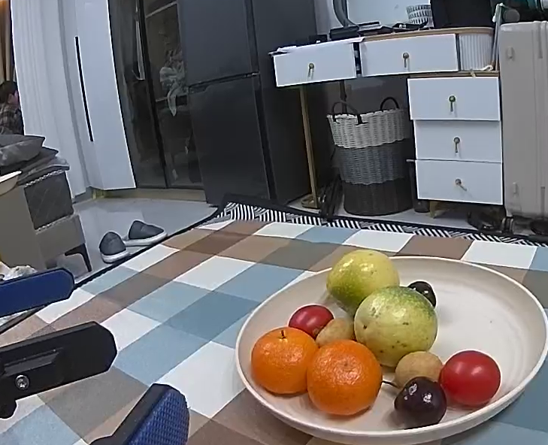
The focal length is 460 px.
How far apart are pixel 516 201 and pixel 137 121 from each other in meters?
2.735

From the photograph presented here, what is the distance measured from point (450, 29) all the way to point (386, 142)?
1.983ft

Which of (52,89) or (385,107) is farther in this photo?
(52,89)

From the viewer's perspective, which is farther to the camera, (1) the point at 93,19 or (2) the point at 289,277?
(1) the point at 93,19

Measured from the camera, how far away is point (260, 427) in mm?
270

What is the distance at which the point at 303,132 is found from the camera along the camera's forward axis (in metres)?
2.428

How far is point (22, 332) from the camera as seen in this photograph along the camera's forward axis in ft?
1.517

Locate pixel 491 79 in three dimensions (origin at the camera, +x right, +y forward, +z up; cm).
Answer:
(79.6, 154.8, 56.3)

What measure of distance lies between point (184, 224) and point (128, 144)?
1281 millimetres

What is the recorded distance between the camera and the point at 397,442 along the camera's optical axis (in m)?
0.207

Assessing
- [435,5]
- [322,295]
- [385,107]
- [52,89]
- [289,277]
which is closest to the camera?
[322,295]

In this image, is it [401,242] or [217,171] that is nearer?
[401,242]

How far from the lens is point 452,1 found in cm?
160.7

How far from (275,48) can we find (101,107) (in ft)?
6.036

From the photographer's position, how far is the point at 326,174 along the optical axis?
2471 mm

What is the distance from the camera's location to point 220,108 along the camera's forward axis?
251.5 cm

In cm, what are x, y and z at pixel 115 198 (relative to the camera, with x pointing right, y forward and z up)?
(-133.8, 371.0, 21.8)

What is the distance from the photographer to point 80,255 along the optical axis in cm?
207.3

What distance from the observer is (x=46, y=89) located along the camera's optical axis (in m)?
3.531

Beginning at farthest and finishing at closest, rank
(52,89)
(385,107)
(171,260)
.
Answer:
(52,89) → (385,107) → (171,260)

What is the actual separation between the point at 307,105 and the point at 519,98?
3.579 feet

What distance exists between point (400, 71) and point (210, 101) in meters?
1.164

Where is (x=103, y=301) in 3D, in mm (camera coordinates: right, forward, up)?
(-200, 502, -85)
